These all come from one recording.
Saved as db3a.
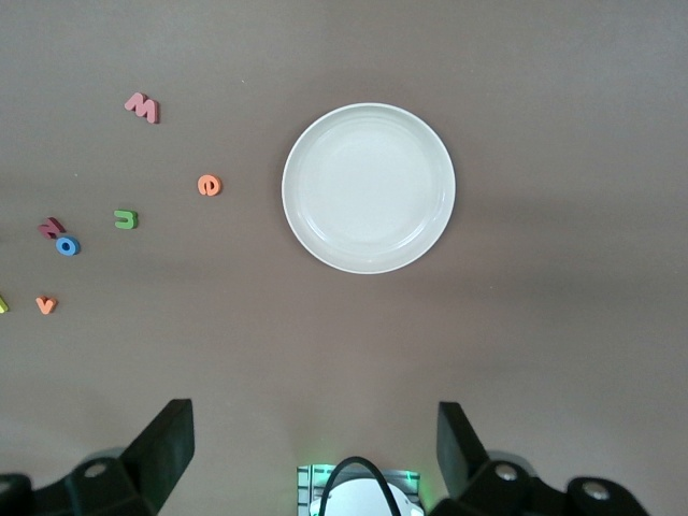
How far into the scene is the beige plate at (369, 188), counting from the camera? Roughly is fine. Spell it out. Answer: fifty centimetres
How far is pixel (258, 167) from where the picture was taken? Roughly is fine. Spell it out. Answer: fifty centimetres
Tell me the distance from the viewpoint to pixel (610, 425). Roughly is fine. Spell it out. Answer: sixty-one centimetres
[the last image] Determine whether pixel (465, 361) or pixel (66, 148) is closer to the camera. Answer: pixel (66, 148)
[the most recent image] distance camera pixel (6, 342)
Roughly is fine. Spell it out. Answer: sixty centimetres
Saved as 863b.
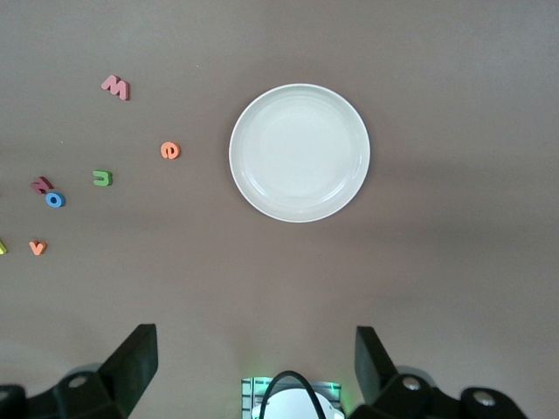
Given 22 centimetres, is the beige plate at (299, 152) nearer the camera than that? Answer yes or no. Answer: no
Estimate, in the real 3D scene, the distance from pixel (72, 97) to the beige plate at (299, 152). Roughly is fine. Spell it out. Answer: thirty-four centimetres
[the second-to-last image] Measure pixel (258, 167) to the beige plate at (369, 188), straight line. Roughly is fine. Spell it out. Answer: thirteen centimetres
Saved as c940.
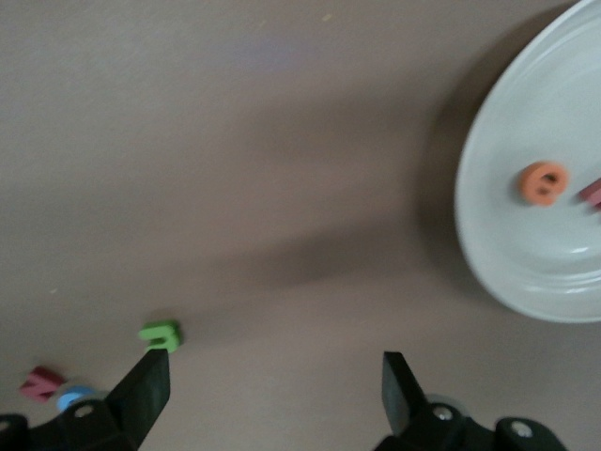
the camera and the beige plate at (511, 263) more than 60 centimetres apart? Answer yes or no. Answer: no
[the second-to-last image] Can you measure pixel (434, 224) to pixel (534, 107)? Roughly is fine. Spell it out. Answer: twenty-one centimetres
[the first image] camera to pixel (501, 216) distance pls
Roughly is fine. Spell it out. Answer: fifty-one centimetres
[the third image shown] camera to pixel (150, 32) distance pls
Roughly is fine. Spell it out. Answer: nineteen centimetres
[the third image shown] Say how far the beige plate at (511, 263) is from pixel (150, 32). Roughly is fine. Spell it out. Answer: twenty-five centimetres
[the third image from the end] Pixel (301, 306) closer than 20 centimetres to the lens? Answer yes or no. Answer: no
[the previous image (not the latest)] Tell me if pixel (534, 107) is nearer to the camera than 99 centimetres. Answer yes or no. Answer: yes
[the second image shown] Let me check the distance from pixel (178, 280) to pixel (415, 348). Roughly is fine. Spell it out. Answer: forty-five centimetres
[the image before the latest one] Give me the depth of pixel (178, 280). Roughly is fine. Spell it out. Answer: fifty-nine centimetres
